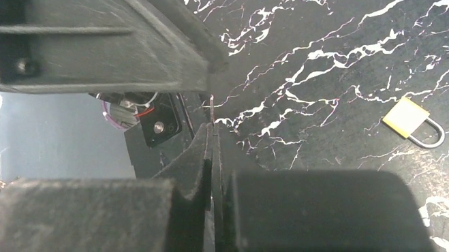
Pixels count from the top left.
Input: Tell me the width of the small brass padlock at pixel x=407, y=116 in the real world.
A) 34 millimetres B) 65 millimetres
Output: A
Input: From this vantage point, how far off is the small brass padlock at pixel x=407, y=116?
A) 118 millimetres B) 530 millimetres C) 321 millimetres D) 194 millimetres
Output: C
